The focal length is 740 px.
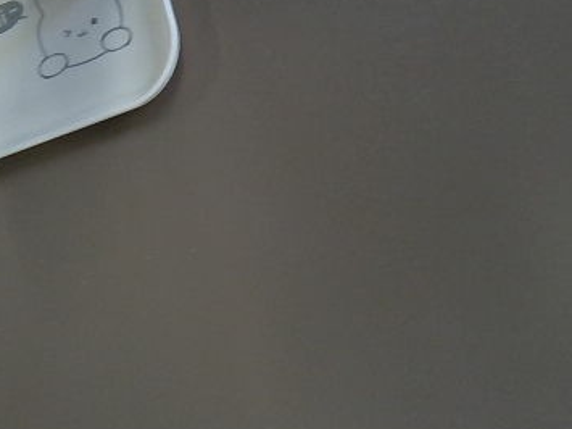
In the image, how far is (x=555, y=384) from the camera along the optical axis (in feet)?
1.14

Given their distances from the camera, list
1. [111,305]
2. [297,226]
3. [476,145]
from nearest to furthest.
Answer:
[476,145] < [297,226] < [111,305]

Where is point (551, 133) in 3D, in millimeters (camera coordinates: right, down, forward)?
(118, -36, 344)

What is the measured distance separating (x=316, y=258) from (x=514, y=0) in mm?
151

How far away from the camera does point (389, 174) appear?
36.5 centimetres

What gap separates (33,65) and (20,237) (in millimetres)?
100

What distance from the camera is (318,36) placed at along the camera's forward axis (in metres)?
0.37

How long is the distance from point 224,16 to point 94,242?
0.14m

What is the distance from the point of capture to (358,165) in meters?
0.37

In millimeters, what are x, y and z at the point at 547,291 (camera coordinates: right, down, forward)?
(117, 35, 347)

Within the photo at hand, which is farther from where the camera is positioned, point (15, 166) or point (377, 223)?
point (15, 166)

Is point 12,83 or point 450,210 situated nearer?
point 450,210

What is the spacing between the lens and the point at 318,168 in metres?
0.38

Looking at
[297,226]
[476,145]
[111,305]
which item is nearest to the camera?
[476,145]

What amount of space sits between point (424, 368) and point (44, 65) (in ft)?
0.86

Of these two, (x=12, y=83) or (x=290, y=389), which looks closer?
(x=290, y=389)

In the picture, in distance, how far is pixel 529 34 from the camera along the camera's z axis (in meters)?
0.34

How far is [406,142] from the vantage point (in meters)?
0.36

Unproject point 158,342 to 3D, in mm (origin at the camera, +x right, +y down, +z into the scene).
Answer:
(-70, 70, 404)

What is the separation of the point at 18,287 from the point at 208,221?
128mm

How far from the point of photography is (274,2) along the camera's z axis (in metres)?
0.38

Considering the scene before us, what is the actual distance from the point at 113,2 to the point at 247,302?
0.18 m

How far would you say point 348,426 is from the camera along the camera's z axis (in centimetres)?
37.6
